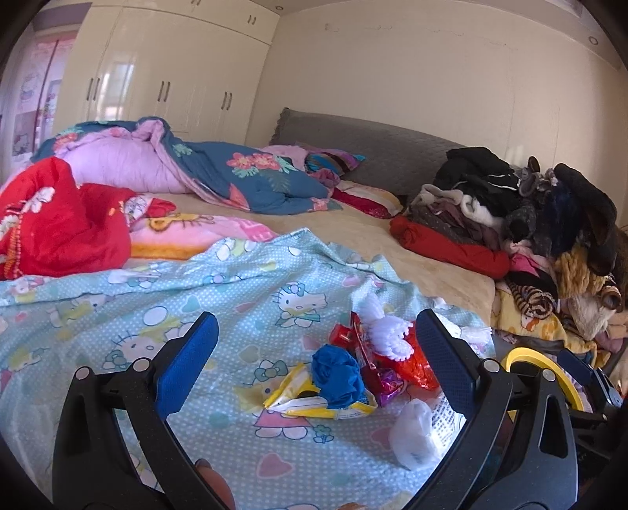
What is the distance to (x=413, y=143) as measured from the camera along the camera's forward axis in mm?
1477

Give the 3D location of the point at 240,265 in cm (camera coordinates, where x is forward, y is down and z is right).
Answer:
(43.1, 2.9, -13.4)

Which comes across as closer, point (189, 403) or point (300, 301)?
point (189, 403)

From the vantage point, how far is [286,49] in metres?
2.18

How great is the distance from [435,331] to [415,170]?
161.6cm

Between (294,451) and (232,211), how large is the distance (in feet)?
2.53

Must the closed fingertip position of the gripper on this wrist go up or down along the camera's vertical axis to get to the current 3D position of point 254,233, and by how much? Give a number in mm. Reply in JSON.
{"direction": "up", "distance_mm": 75}

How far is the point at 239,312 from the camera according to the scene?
329mm

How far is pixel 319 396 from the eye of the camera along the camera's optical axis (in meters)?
0.22

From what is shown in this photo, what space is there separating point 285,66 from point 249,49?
55.8cm

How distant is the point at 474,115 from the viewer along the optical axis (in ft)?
4.23

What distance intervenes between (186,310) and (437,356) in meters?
0.32

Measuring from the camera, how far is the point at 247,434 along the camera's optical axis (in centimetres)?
17.8

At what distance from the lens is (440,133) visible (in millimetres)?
1503

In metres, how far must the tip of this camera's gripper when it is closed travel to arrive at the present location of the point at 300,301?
0.28

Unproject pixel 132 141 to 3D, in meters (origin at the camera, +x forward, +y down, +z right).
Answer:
(0.755, -0.473, -0.794)

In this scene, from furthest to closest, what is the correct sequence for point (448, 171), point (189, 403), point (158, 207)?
1. point (448, 171)
2. point (158, 207)
3. point (189, 403)

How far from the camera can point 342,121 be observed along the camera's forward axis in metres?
1.83

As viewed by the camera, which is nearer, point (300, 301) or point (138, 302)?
point (138, 302)

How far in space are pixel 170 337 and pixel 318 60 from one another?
274.6 centimetres

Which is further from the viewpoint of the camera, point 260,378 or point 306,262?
point 306,262

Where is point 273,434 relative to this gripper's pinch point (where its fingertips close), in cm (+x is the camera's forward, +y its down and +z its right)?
(5.4, 14.7, -3.9)

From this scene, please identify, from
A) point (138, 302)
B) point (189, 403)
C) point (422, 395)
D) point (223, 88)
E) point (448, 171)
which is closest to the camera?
point (189, 403)

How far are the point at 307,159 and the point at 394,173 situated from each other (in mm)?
616

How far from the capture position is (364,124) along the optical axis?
172.2 cm

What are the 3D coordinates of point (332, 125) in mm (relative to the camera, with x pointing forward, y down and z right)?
(1854, -1051, 158)

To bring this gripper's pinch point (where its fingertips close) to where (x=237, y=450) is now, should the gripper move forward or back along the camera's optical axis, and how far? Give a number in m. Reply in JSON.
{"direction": "forward", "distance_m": 0.027}
